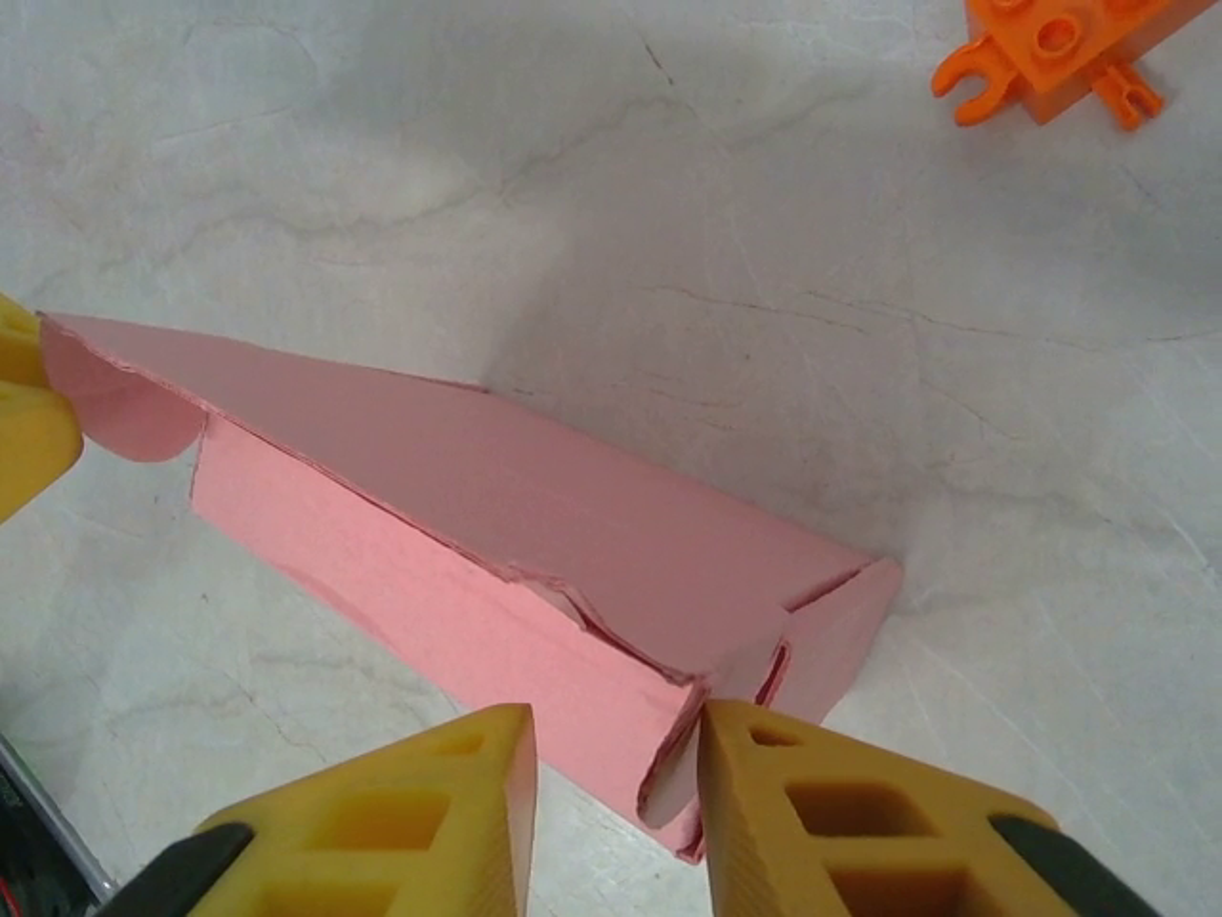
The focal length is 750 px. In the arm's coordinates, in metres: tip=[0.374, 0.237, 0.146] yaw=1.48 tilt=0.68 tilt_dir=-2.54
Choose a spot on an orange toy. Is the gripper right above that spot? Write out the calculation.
Orange toy: pixel (1041, 52)
Going straight down, the gripper lands at: (831, 605)
Gap right in the image ~ 0.055 m
Gap up in the image ~ 0.127 m
Image right, in the arm's axes = (cos(yaw), sin(yaw)) = (cos(1.48), sin(1.48)) = (0.091, 0.996)
Image up, in the arm's axes = (-sin(yaw), cos(yaw)) = (-0.996, 0.091)
Move = gap right * image right + gap up * image up = 0.055 * (0.091, 0.996) + 0.127 * (-0.996, 0.091) = (-0.121, 0.066) m
Target = tip + move = (0.374, 0.237) + (-0.121, 0.066) = (0.253, 0.303) m
Length of the move = sqrt((-0.121)**2 + 0.066**2) = 0.138 m
Lined up (within 0.02 m)? 0.138 >= 0.02, so no
